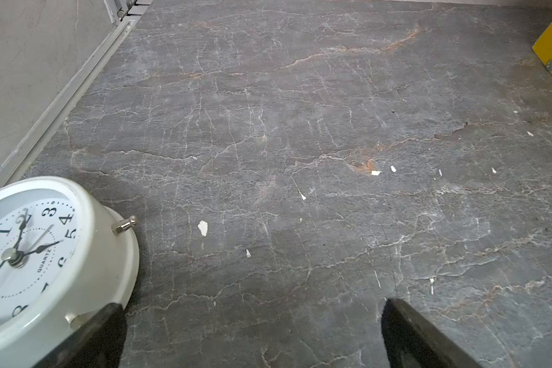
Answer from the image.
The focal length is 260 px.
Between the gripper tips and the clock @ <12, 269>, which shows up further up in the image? the clock @ <12, 269>
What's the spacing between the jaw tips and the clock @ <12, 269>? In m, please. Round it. 0.12
